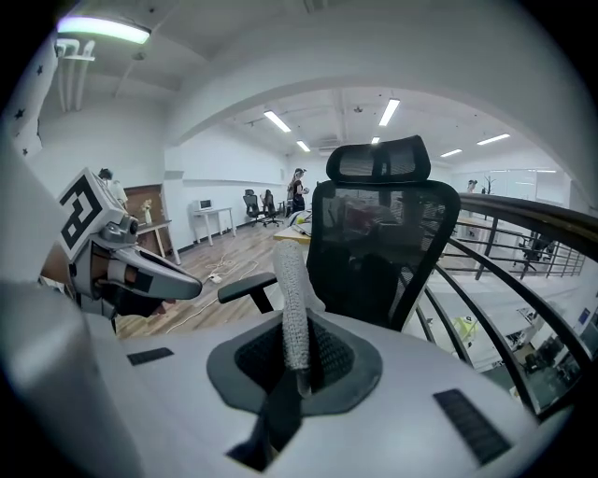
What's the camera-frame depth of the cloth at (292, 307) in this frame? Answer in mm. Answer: Its depth is about 85 millimetres.
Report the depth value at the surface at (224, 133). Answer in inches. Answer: Its depth is about 115.4 inches.
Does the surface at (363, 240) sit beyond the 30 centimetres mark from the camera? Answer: Yes
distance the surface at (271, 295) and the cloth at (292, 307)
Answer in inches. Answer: ~54.7 inches
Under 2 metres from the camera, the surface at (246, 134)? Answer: No
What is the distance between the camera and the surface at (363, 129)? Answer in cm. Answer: The surface at (363, 129) sits about 376.4 centimetres away.
